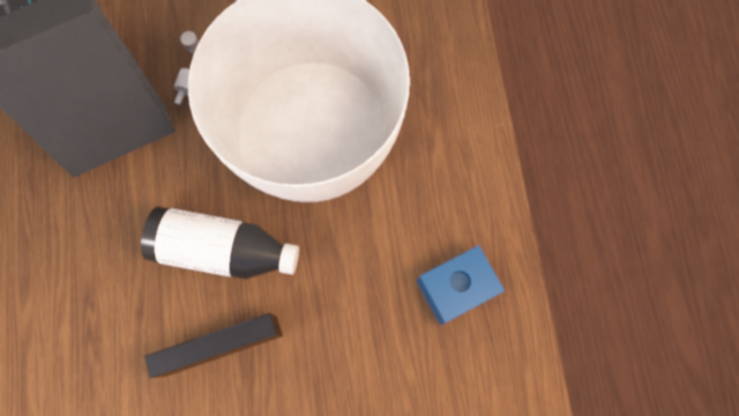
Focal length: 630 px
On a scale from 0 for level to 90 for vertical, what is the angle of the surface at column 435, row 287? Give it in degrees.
1
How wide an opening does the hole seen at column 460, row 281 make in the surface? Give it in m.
0.02
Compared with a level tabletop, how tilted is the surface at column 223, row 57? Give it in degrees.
84
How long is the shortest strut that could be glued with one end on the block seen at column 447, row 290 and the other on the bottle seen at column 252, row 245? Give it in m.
0.13
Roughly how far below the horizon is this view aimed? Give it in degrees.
76
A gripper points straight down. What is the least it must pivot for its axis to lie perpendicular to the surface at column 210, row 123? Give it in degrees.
83
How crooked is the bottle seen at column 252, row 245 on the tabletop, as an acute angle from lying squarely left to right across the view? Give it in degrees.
11
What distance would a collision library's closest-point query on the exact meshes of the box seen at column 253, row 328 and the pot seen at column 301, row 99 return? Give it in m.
0.11
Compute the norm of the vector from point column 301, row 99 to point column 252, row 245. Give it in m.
0.19
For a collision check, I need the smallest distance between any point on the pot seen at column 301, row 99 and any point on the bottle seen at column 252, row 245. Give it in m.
0.03
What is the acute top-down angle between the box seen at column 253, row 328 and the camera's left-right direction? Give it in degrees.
19
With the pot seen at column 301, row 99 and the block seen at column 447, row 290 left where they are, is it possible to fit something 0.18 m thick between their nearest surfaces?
nope
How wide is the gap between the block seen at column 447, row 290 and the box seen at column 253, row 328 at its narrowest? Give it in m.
0.15
